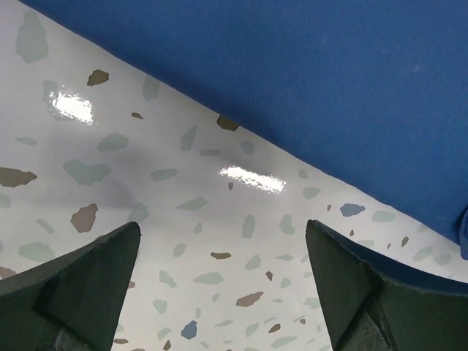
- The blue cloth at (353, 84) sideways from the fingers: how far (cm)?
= right by 7.1
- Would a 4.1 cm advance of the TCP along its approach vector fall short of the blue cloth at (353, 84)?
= Yes
